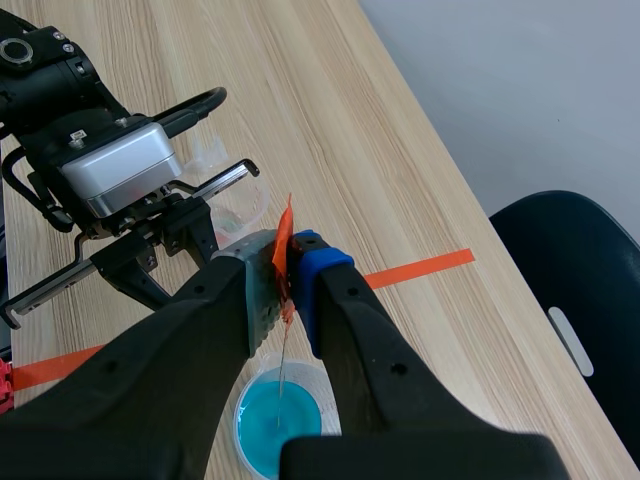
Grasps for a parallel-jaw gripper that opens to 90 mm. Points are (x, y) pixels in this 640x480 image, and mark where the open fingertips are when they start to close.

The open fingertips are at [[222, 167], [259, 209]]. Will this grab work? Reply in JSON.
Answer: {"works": true}

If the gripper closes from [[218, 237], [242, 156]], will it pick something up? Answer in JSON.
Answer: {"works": true}

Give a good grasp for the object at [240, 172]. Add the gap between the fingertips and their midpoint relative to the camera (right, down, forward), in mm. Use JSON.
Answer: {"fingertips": [[185, 208], [269, 185]], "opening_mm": 64, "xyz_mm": [-70, -30, 283]}

